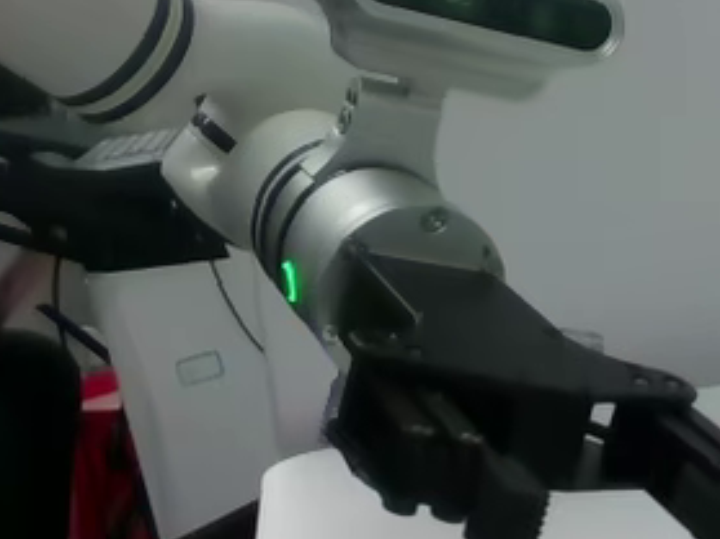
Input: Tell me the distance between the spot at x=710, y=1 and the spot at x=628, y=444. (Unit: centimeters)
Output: around 50.2 cm
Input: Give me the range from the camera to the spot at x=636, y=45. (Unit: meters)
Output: around 0.905 m
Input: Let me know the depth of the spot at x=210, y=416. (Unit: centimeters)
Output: around 205.3 cm
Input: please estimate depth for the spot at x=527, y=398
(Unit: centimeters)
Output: around 42.3 cm
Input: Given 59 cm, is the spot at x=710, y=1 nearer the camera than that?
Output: no
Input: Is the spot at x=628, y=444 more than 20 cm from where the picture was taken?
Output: yes
